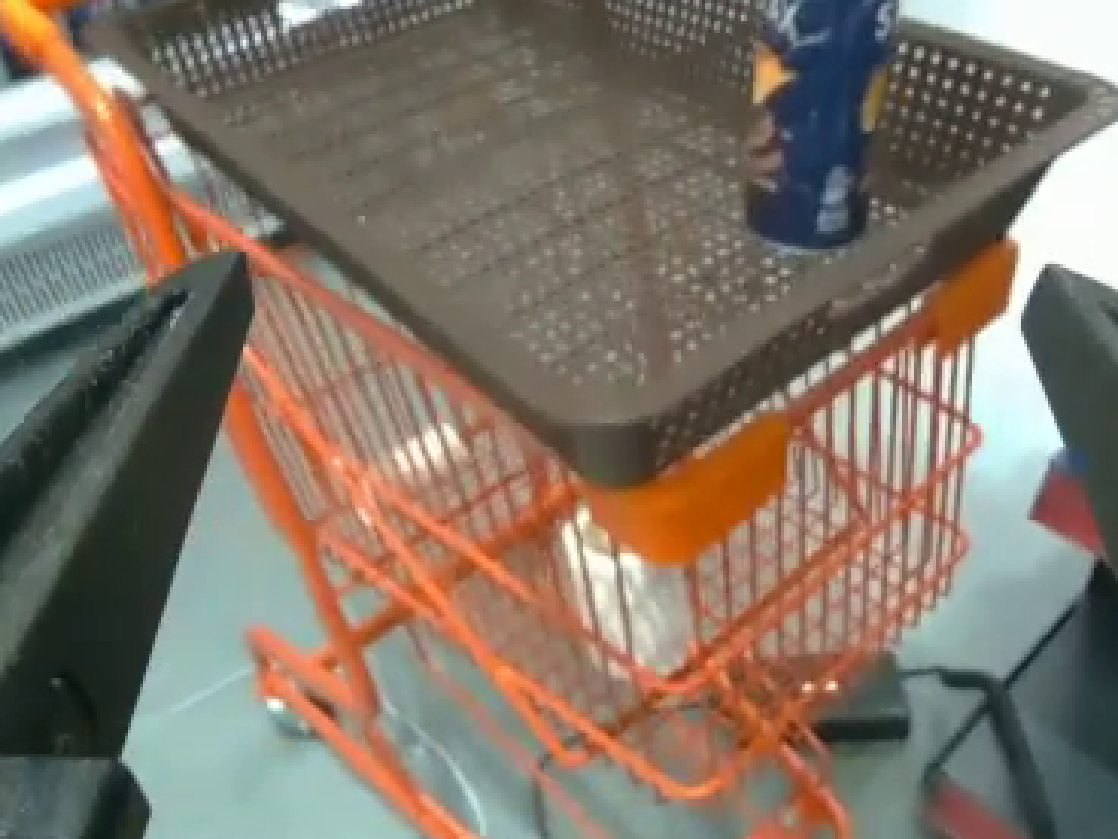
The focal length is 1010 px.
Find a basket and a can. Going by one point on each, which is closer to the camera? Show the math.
Basket: at (469, 153), depth ≈ 63.8 cm
Can: at (833, 37), depth ≈ 44.4 cm
Comparison: 44.4 < 63.8
Closer: can
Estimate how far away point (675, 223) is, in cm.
56.4
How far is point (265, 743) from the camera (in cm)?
115.8
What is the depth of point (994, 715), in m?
1.03
